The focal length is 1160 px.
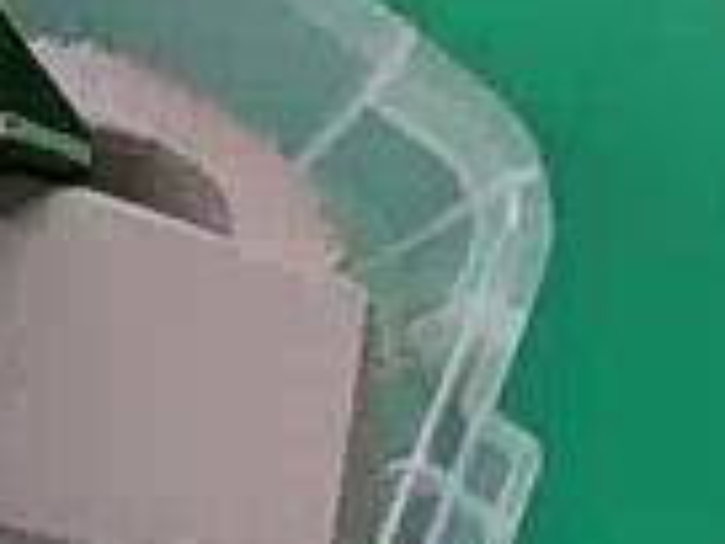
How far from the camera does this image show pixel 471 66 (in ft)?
1.551

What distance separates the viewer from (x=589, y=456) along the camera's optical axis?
440 millimetres

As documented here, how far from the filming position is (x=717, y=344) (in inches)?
18.99

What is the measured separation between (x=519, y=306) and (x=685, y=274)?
0.236m

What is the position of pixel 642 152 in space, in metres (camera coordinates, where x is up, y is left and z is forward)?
(0.052, -0.122, 0.496)

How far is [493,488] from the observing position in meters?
0.260

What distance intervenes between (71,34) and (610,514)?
0.258m

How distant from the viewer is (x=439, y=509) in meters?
0.252

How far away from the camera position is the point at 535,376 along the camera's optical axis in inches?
17.36

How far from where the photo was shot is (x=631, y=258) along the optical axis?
47.7 centimetres

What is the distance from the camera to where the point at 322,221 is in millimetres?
297

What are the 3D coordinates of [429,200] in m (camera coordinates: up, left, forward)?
(0.018, -0.018, 0.304)

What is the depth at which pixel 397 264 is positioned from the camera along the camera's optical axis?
318 millimetres

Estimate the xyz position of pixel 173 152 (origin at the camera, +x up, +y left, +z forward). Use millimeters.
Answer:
(27, 43, 287)
